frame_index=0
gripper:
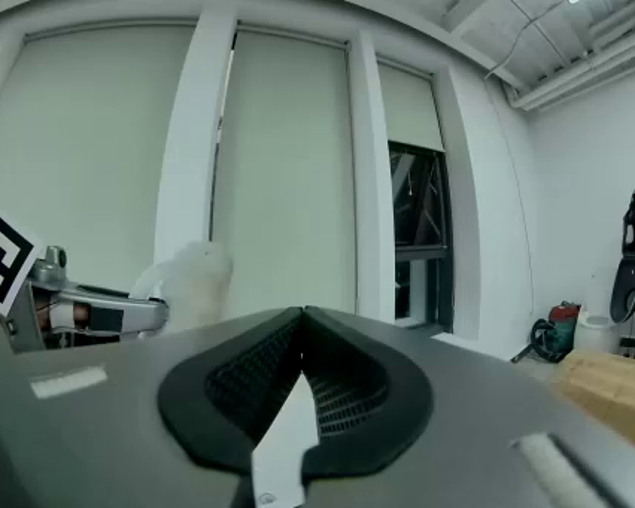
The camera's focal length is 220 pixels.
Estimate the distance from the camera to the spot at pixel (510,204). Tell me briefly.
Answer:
155.2cm.
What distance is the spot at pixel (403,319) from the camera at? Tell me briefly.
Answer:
The depth is 189.6cm.
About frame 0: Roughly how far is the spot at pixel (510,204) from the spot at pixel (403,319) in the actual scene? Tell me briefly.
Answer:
Approximately 133.1cm.
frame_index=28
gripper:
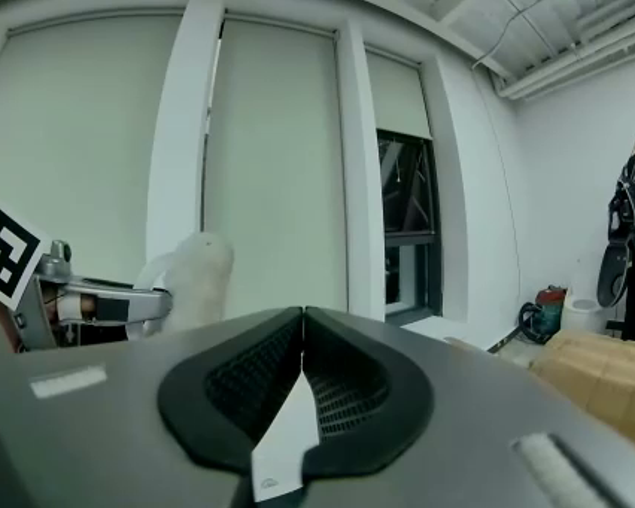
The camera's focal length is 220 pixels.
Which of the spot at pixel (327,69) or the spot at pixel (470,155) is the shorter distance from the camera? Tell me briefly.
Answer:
The spot at pixel (327,69) sits closer.
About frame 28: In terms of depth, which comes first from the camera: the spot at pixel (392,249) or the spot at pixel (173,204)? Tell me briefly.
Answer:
The spot at pixel (173,204) is closer.
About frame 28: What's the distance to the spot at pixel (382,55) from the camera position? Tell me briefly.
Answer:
That's 133.0cm.
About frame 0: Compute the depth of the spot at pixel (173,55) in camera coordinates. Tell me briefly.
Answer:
It's roughly 85.4cm from the lens.
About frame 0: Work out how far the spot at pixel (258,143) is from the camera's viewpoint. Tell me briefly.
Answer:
Its depth is about 108.5cm.
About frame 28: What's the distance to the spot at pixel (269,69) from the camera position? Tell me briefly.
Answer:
It's roughly 104.1cm from the lens.
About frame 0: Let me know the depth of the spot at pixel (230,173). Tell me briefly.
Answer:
Its depth is about 105.5cm.
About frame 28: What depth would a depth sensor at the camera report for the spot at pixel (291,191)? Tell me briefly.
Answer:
Looks like 117.3cm.
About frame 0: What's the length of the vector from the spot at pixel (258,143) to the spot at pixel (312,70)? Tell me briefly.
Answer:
Around 65.6cm.
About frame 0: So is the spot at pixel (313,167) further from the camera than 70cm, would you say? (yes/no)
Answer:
Yes.
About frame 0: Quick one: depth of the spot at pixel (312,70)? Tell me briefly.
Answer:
It's about 114.6cm away.
